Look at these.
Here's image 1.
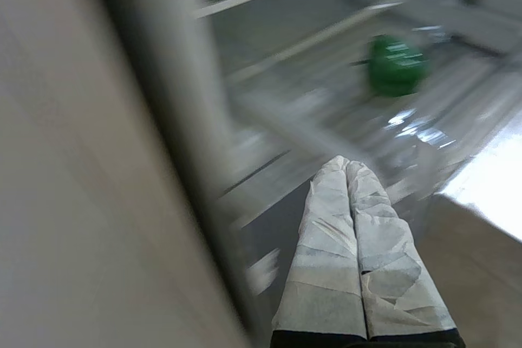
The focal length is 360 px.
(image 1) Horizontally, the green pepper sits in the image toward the right.
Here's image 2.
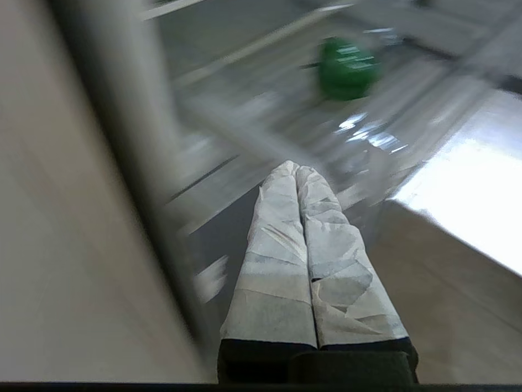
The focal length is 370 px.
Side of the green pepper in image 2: right.
